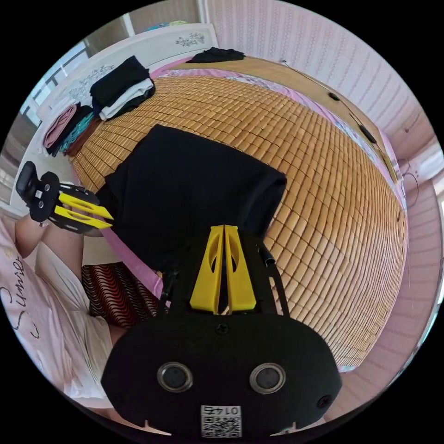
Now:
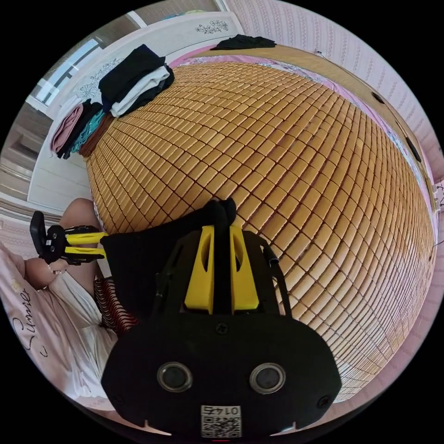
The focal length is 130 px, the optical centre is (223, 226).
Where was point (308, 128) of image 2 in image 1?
[260, 125]
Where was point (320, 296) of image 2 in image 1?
[282, 233]
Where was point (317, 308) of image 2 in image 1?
[283, 244]
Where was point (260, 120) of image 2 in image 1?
[224, 123]
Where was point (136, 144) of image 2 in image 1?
[126, 141]
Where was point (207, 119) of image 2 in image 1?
[186, 122]
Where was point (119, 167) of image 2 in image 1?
[110, 159]
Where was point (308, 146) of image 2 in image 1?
[259, 137]
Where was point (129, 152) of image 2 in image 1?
[120, 147]
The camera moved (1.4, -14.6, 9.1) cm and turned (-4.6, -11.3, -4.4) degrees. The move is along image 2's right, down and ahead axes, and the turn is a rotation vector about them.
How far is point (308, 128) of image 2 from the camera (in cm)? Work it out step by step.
Match in image 1: (260, 125)
Lens distortion: too large to triangulate
Depth ≈ 26.9 cm
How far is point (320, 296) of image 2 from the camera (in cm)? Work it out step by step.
Match in image 1: (282, 233)
Lens distortion: too large to triangulate
Depth ≈ 21.2 cm
